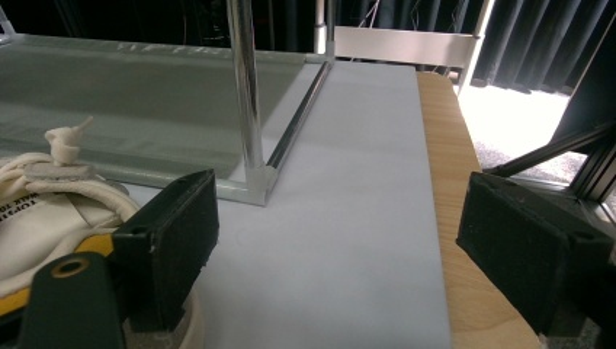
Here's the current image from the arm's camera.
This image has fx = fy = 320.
The scene depth at pixel (64,146) is 10.9 cm.
The photo places pixel (137,19) at a depth of 156.0 cm.
The range from the camera to pixel (420,310) is 13.7 cm.
The camera is separated from pixel (384,117) by 28.5 cm.
Of the two, pixel (542,269) and pixel (329,83), the one nearest the camera is pixel (542,269).
